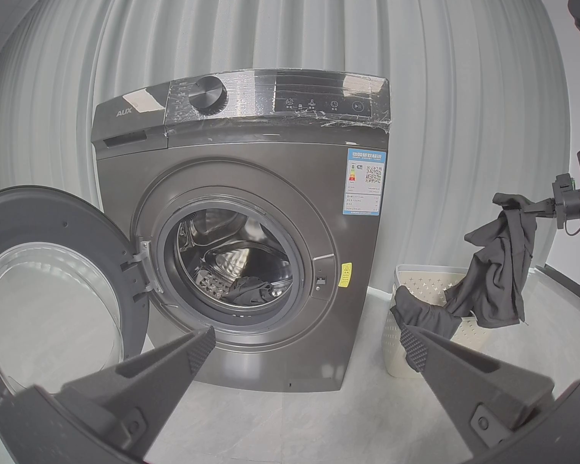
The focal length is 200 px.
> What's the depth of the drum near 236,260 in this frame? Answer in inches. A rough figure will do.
28 inches
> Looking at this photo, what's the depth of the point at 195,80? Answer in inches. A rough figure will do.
11 inches
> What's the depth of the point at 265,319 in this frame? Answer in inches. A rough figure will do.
17 inches
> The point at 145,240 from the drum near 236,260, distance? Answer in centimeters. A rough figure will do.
37 centimeters
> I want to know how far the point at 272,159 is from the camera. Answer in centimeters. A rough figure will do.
31 centimeters
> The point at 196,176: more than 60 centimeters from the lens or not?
No
